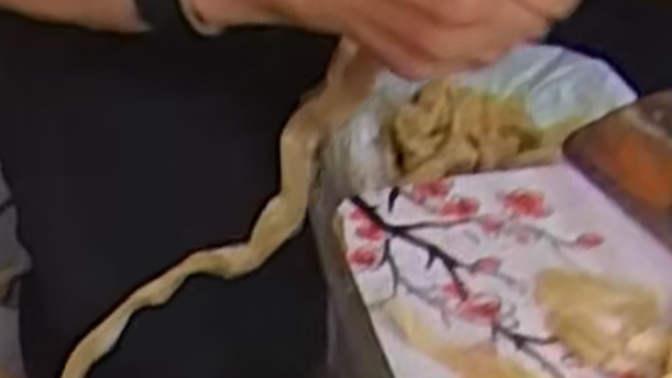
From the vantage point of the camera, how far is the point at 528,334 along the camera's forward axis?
18.83 inches

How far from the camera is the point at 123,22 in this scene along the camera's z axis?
587 mm

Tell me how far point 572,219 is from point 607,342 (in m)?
0.074

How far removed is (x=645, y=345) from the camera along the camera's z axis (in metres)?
0.473

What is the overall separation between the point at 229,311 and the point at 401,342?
0.184 metres

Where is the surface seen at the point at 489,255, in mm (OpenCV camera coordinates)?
(63, 28, 514)

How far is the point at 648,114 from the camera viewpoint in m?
0.566

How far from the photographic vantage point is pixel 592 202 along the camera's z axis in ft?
1.778

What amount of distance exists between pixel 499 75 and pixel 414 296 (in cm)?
36.6

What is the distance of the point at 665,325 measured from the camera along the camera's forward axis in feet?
1.572

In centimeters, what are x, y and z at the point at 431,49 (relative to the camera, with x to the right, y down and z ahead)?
(3.9, -5.8, 51.8)

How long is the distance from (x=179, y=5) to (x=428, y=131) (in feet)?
0.684

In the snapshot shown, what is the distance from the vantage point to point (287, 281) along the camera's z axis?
669 millimetres

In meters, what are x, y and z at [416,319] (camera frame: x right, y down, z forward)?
(0.031, 0.051, 0.474)

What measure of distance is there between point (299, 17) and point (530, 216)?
131 mm

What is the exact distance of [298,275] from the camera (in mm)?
680

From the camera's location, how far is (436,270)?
0.502 m
